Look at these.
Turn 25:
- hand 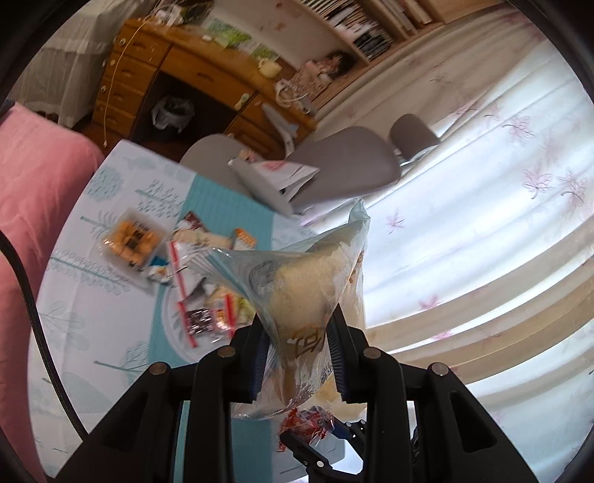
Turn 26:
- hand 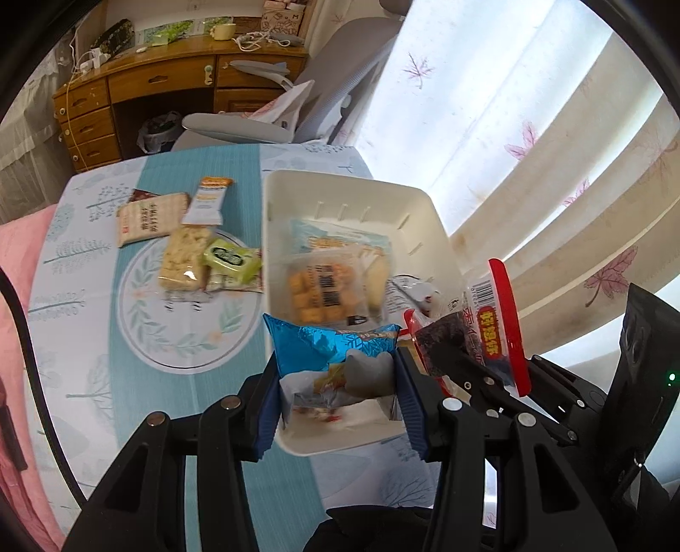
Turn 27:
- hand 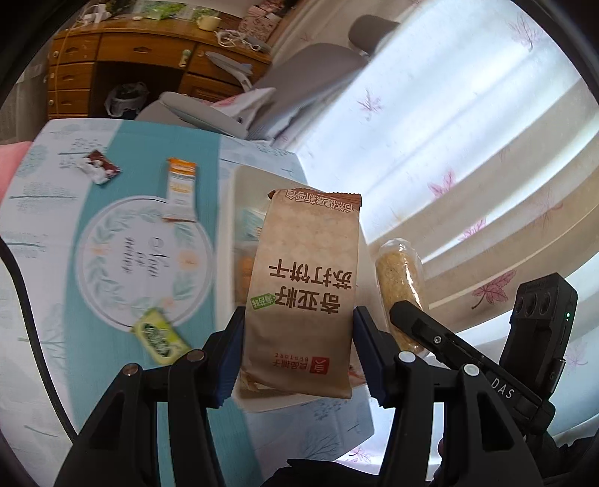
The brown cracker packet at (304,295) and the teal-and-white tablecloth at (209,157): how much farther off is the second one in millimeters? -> It's 285 mm farther away.
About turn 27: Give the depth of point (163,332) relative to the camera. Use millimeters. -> Roughly 222 mm from the viewpoint.
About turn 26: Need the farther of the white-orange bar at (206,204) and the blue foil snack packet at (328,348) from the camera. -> I think the white-orange bar.
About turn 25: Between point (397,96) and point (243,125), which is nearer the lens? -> Point (397,96) is the nearer one.
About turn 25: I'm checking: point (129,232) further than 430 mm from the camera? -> no
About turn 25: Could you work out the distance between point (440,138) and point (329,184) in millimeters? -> Just about 416 mm.
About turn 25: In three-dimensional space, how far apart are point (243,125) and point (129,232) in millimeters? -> It comes to 923 mm.
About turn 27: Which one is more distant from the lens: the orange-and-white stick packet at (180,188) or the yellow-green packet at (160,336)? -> It's the orange-and-white stick packet.
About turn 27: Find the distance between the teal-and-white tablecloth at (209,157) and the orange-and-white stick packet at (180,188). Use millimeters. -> Roughly 125 mm in a straight line.
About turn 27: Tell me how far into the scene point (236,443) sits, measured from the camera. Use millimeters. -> Depth: 213 mm.
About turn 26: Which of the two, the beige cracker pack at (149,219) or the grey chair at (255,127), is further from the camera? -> That would be the grey chair.
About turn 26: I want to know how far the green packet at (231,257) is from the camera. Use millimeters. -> 291 mm from the camera.
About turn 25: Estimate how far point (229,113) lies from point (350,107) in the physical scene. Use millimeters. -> Estimated: 601 mm.
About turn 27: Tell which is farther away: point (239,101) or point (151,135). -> Point (239,101), I'd say.
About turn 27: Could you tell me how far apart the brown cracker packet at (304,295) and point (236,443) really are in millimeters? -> Straight line: 254 mm.
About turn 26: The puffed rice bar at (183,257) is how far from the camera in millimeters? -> The camera is 277 mm from the puffed rice bar at (183,257).
